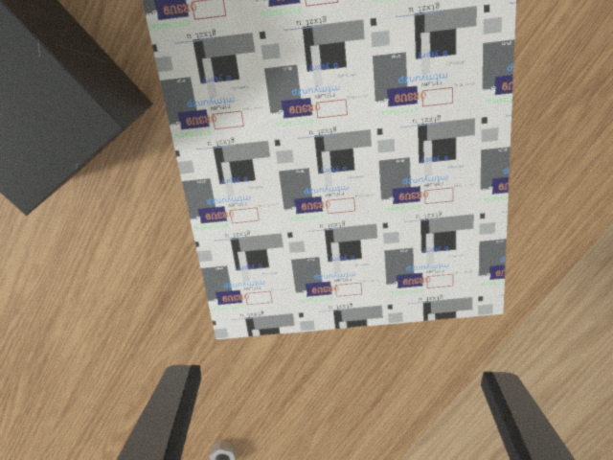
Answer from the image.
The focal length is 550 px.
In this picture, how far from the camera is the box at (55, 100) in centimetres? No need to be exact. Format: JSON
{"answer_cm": 28}
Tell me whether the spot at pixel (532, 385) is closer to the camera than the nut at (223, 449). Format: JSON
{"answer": false}
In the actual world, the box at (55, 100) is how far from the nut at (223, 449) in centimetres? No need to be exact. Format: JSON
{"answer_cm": 30}
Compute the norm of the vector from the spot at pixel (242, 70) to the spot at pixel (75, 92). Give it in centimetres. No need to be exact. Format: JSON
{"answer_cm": 10}
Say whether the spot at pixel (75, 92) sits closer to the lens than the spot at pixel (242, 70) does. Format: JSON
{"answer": true}
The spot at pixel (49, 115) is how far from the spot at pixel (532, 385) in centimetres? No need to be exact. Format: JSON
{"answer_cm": 121}
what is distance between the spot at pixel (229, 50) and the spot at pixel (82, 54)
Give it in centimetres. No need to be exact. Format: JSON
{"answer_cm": 8}
